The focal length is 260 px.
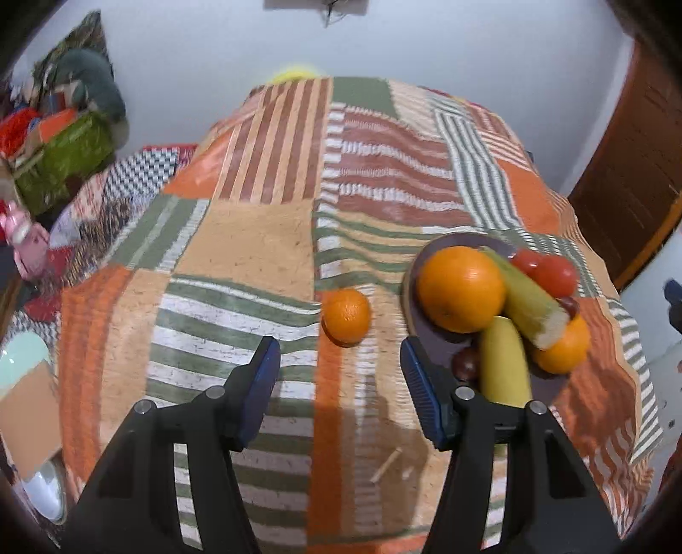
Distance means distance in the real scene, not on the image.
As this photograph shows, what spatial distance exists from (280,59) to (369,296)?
1.120 meters

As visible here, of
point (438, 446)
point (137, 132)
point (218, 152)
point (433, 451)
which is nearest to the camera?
point (438, 446)

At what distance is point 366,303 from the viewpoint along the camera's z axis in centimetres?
18.3

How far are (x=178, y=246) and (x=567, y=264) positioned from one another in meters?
0.335

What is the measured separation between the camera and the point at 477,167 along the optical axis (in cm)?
35.5

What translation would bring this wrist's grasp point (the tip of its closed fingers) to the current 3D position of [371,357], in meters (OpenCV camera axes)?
(0.022, 0.025, 0.053)

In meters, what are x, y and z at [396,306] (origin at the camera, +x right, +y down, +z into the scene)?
(0.042, 0.025, 0.200)

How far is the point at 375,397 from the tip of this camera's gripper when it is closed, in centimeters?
6.3

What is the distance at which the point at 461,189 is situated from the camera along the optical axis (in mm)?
338

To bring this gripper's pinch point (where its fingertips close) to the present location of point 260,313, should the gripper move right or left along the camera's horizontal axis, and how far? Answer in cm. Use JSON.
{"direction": "left", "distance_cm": 6.0}

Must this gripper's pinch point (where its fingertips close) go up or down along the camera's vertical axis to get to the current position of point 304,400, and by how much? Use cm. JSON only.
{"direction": "down", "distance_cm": 4.4}

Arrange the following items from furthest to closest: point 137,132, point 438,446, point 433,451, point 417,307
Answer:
point 137,132, point 417,307, point 433,451, point 438,446

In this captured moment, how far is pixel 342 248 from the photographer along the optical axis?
0.225 metres

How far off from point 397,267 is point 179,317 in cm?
18.7

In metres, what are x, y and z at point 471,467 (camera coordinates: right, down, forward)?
(0.031, 0.047, 0.045)

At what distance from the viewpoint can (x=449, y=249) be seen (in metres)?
0.176

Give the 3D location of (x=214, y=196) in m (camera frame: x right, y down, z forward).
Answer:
(-0.142, -0.087, 0.259)

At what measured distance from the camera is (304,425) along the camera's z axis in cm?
13.8

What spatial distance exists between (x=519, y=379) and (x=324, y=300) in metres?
0.159

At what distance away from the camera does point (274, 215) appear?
26.2 centimetres

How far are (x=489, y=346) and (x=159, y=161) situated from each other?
70.6 centimetres

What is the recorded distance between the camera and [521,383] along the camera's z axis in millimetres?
129

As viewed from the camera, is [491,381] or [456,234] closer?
[491,381]

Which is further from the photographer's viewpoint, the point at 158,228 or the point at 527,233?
the point at 527,233

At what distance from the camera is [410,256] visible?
250 millimetres

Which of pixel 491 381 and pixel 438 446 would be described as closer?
pixel 438 446

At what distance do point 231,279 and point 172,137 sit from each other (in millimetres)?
1264
